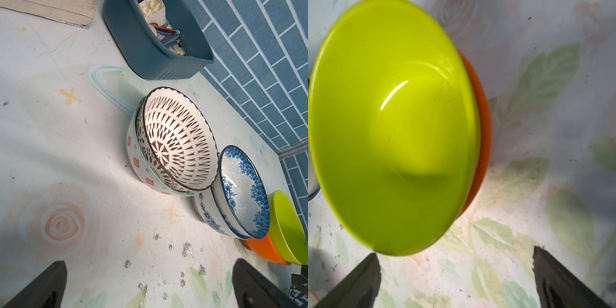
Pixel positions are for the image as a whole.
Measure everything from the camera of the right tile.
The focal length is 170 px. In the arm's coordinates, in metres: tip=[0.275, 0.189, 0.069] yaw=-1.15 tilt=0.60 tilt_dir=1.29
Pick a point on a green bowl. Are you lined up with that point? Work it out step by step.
Green bowl: at (390, 128)
Where the gripper would land, going straight down: (485, 217)
Offset right in the picture ≈ -0.062 m
Offset up in the picture ≈ 0.068 m
Picture right, in the arm's axes = (cos(yaw), sin(yaw)) = (cos(-1.15), sin(-1.15)) = (0.408, -0.913)
Picture up, in the arm's axes = (-sin(yaw), cos(yaw)) = (0.913, 0.408)
Move = offset right × picture right + offset up × picture up = -0.062 × (0.408, -0.913) + 0.068 × (0.913, 0.408) = (0.037, 0.084) m
Goal = tip + move = (0.275, 0.189) + (0.037, 0.084) = (0.312, 0.273) m
Length of the move = √(0.037² + 0.084²) = 0.092 m
Lined up (within 0.02 m)? 0.092 ≥ 0.02, so no
